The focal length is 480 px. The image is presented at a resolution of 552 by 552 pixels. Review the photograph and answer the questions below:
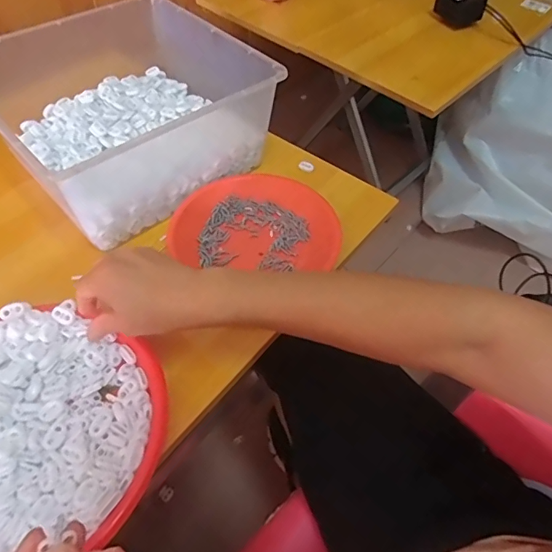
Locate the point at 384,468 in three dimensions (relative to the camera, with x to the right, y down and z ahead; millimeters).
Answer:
(109, 188, 488)

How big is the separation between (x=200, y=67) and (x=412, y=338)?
51.9 centimetres

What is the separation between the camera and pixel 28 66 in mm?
613

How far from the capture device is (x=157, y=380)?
0.450 m

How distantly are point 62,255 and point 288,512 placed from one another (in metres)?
0.401

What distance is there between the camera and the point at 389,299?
345mm

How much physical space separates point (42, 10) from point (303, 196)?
2.222 ft

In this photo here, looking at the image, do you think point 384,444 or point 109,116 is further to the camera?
point 109,116

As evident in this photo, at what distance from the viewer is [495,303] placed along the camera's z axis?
0.325 m

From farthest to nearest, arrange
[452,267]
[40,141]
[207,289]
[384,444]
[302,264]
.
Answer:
[452,267] → [40,141] → [302,264] → [384,444] → [207,289]

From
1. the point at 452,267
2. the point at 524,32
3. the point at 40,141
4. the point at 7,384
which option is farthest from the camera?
the point at 452,267

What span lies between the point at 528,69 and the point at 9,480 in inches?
45.67

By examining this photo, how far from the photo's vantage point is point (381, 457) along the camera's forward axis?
491mm

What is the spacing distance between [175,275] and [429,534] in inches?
13.24

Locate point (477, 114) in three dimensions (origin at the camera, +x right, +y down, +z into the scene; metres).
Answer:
(0.493, -0.395, 1.104)

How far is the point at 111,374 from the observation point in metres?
0.467

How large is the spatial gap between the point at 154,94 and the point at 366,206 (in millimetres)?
348

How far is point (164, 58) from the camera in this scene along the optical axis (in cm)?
70.9

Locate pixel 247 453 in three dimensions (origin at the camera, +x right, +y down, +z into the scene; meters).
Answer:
(-0.051, 0.322, 0.917)

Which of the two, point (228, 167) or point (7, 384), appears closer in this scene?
point (7, 384)

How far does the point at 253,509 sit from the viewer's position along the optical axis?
883 mm

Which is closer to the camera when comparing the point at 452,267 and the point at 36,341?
the point at 36,341

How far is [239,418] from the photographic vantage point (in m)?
0.932
